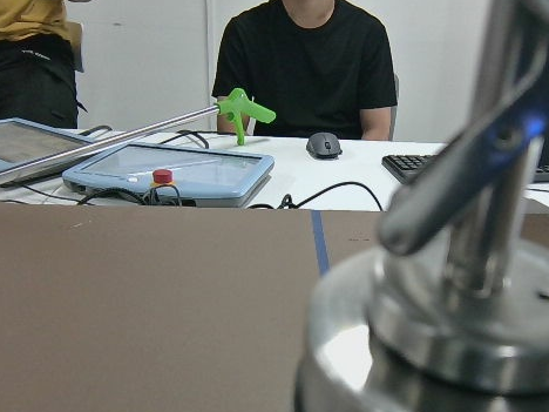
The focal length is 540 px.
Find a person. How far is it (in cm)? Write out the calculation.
Location: (304, 49)
Edge pixels: (220, 49), (391, 56)
Apparent span = sqrt((391 - 220)^2 + (56 - 49)^2) = 171 px
Real span: about 45.7 cm
Depth = focal length * real span / apparent span = 540 * 45.7 / 171 = 144.3 cm
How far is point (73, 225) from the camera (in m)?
0.533
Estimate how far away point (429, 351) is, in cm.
12.4
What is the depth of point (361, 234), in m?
0.569
